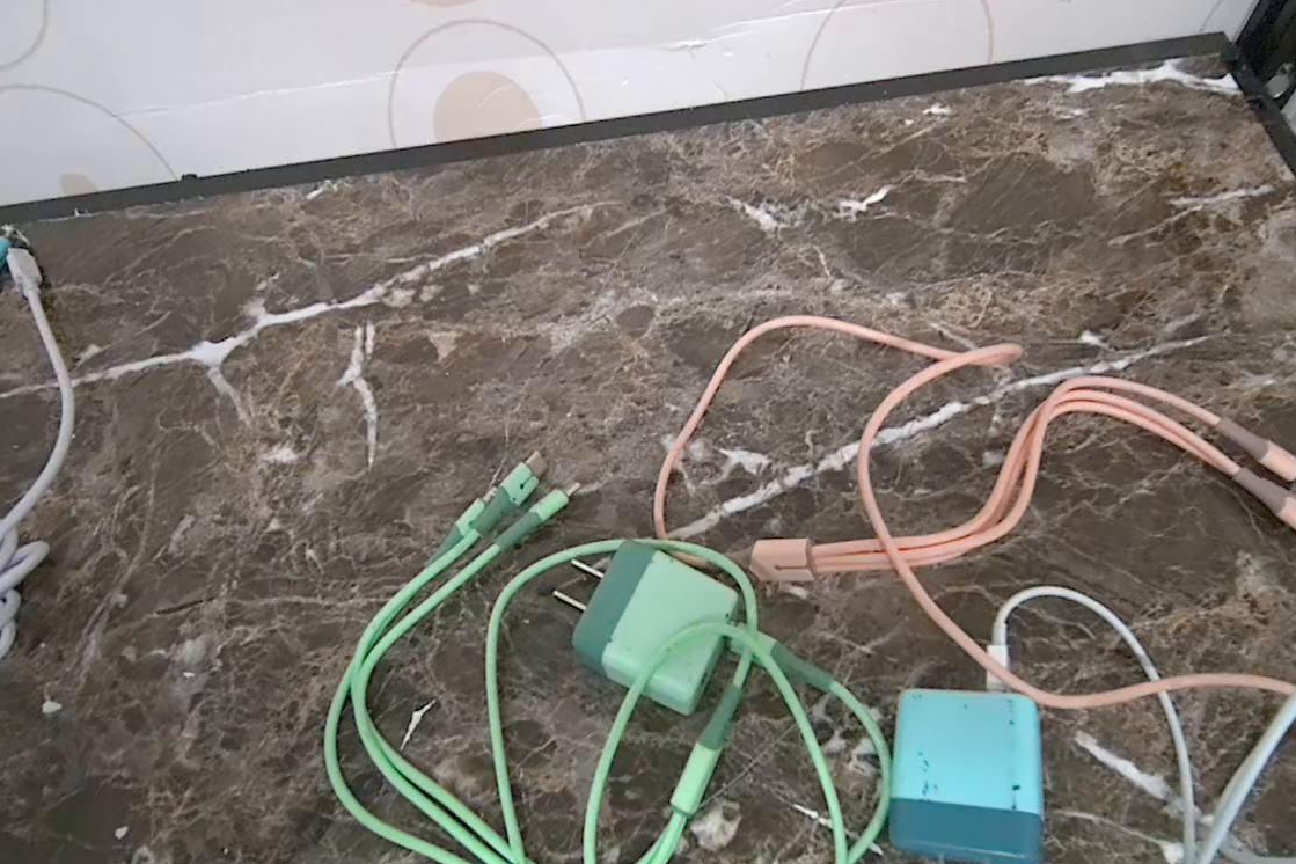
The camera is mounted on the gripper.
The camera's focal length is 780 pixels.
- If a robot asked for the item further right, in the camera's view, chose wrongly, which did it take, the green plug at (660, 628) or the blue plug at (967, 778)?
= the green plug
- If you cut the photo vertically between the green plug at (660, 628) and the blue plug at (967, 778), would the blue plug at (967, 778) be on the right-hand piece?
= yes
